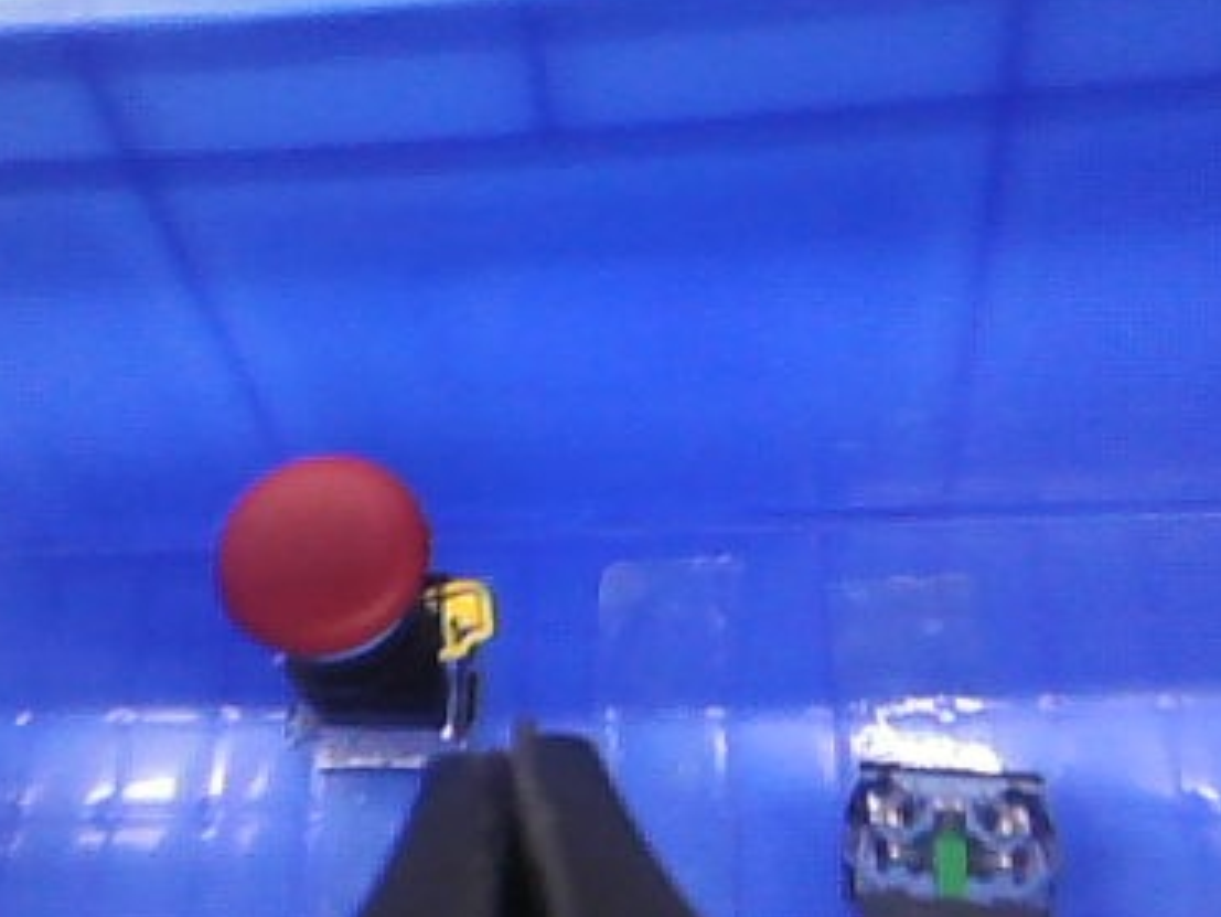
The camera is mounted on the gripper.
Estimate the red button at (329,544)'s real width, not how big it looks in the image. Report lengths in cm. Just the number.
3.6
